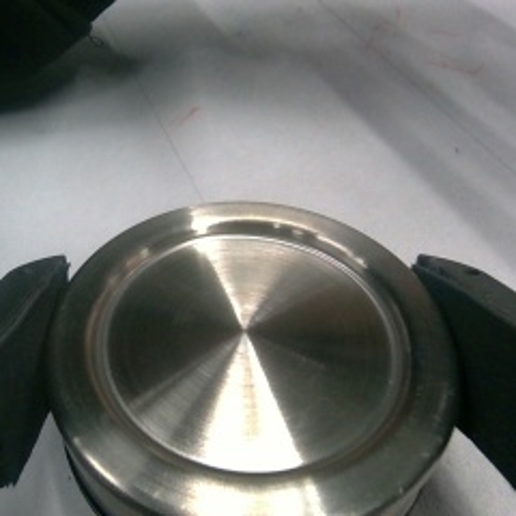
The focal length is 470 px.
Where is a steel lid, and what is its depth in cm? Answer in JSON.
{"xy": [252, 360], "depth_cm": 7.4}
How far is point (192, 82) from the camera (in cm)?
18.0
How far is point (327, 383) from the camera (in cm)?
7.1
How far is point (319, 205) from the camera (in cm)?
14.2
